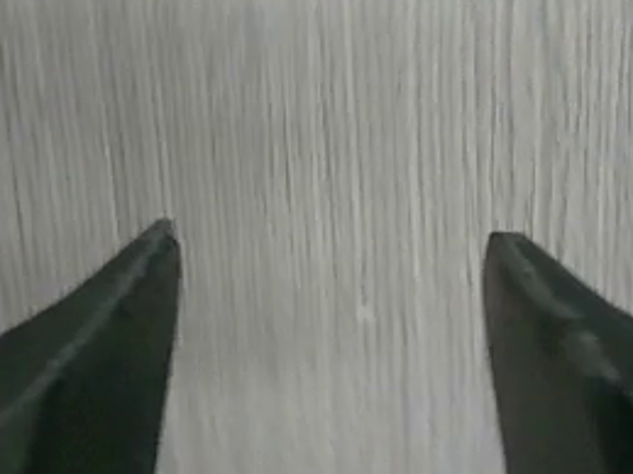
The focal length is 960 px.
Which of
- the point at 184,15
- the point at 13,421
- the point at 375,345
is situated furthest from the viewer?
the point at 375,345

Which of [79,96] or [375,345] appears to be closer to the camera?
[79,96]

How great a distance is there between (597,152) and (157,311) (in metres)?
0.155

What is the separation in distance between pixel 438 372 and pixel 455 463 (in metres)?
0.029

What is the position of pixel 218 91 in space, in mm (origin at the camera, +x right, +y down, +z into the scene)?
(-24, -36, 233)

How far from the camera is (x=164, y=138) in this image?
0.235 meters

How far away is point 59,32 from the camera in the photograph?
22.4cm

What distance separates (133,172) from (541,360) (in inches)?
5.78

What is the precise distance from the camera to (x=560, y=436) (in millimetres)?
104

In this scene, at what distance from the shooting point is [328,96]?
0.237 m

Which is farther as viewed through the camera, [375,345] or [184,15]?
[375,345]

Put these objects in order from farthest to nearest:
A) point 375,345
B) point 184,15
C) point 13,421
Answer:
point 375,345
point 184,15
point 13,421

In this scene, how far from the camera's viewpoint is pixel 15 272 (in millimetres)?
242

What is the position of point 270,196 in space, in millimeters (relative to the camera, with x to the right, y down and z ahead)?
(-12, -11, 244)

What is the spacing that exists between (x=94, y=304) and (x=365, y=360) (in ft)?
0.517

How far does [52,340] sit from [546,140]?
175 mm

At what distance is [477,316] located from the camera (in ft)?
0.860

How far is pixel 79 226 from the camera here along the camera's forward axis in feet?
0.787

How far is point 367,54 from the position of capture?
0.235 meters

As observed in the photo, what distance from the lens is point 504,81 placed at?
24.1cm

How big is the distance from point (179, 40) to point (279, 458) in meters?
0.116

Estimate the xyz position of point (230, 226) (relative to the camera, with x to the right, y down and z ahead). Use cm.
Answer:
(-2.1, -0.3, 24.5)
